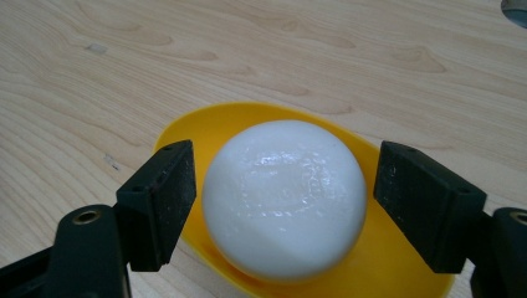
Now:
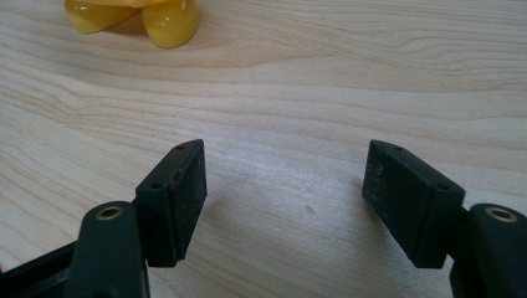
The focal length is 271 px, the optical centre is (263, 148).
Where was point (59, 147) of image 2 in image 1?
out of view
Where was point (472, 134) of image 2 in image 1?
out of view
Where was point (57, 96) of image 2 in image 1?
out of view
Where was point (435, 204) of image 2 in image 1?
on the gripper
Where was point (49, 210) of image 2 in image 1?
out of view
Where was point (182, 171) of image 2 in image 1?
on the gripper
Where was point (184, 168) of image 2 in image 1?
on the gripper
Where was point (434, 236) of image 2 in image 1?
on the gripper
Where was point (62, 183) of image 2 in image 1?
out of view
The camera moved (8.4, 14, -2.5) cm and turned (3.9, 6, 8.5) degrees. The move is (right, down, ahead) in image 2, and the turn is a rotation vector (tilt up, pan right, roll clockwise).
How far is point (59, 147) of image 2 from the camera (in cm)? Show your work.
Same point in image 1: out of view, so can't triangulate
Depth by eye ~ 13.0 cm
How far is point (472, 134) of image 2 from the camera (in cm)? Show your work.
Same point in image 1: out of view, so can't triangulate
Depth by eye ~ 11.6 cm
